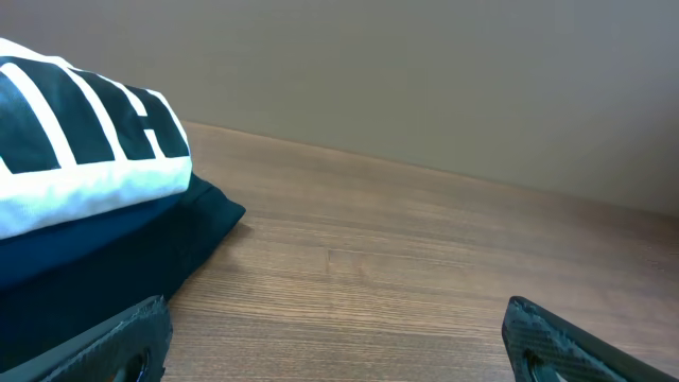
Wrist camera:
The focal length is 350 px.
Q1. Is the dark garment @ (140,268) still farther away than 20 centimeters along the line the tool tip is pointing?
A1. no

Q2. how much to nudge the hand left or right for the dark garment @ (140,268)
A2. My estimate is 0.145 meters to the left.

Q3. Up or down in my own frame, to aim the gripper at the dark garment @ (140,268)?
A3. The gripper should go down.

